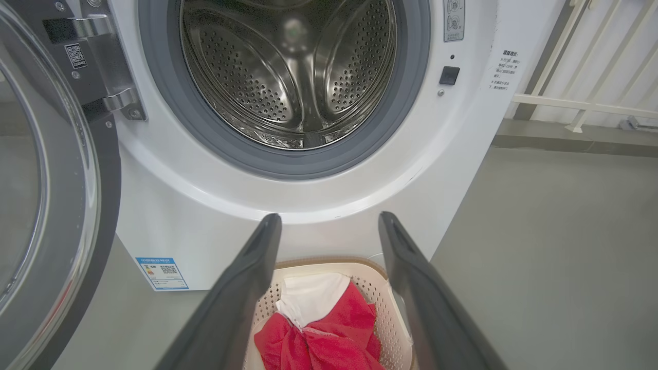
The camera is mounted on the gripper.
what is distance between the surface at (275, 347) and the surface at (527, 169)
Tell me briefly. Answer: roughly 141.4cm
For this image, determine the depth of the surface at (76, 162). Tell me briefly. Answer: Somewhere near 20.7cm.
Range to the surface at (553, 127)? Tell me briefly. Answer: About 135.1cm.
